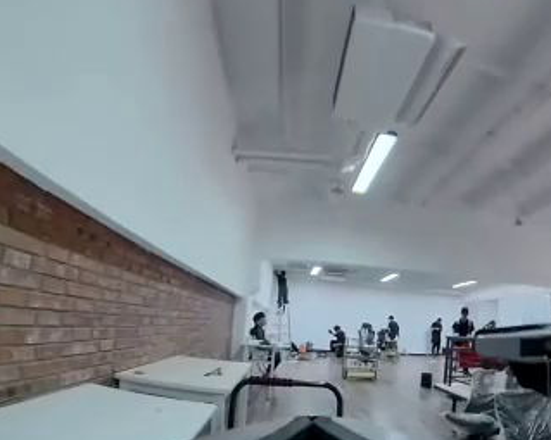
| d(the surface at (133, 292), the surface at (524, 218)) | 6.0m |
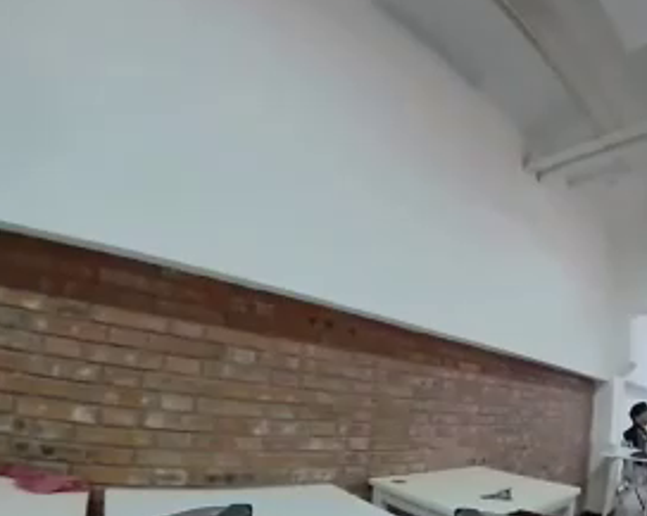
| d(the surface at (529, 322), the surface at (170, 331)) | 1.9m |
